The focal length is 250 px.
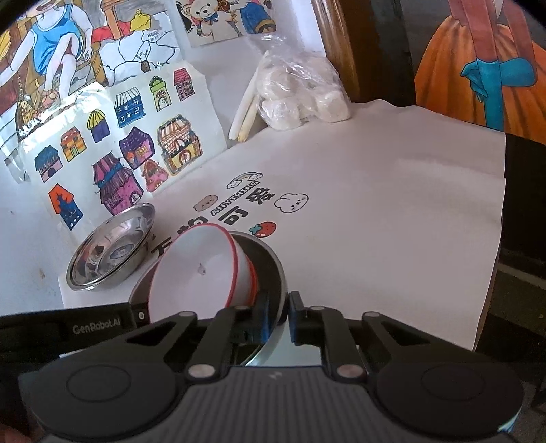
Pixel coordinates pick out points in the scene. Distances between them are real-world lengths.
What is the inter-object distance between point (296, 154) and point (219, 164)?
0.492 ft

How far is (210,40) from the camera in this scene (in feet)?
1.272

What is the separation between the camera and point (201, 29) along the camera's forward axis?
14.24 inches

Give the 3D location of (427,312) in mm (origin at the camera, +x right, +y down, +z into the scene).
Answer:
(113, 57, 159)

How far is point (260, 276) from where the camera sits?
0.475 feet

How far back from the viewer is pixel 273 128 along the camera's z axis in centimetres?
52.1

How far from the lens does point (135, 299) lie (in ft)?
0.527

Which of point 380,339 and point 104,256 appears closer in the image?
point 380,339

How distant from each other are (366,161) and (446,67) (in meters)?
0.565

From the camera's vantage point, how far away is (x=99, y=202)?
1.181 feet

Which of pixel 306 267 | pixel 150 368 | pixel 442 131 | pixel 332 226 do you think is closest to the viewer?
pixel 150 368

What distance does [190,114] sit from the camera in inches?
16.99

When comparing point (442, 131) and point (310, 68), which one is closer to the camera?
point (442, 131)

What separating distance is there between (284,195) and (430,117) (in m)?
0.388

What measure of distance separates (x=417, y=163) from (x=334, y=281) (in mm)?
228

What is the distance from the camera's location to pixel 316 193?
30.9 cm

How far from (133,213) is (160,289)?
24.3 centimetres

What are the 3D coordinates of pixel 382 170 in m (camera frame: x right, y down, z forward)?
(0.144, -0.090, 0.313)

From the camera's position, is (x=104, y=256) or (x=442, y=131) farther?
(x=442, y=131)

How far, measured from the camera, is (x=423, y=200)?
0.814ft

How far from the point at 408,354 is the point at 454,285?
153mm

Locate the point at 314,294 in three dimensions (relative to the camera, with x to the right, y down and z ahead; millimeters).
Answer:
(31, 47, 201)

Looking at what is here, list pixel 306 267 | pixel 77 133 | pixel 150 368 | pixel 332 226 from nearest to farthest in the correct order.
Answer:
1. pixel 150 368
2. pixel 306 267
3. pixel 332 226
4. pixel 77 133
